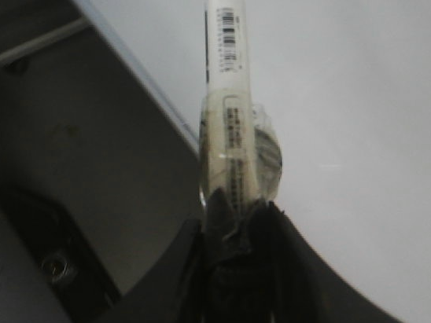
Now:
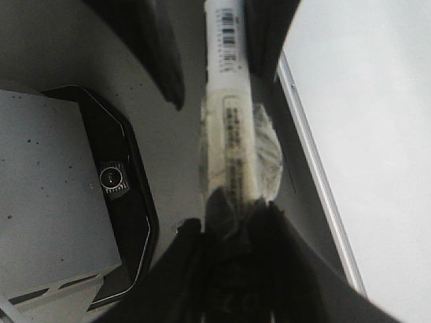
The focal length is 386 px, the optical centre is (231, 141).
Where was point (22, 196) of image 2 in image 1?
out of view
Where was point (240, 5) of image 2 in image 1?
moved
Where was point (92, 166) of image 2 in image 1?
[29, 262]
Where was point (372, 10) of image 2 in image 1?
hidden
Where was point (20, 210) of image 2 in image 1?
out of view
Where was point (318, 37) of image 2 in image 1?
[187, 65]
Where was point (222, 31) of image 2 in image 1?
moved
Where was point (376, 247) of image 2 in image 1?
hidden
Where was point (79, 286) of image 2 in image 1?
out of view
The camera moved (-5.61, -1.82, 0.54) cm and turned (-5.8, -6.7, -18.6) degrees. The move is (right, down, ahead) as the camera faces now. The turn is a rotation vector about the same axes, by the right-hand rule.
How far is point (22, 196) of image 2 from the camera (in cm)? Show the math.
Match in image 1: out of view, so can't triangulate
Depth ~ 58.2 cm
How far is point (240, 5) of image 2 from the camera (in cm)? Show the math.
Match in image 1: it moved, so can't triangulate
Depth ~ 13.6 cm
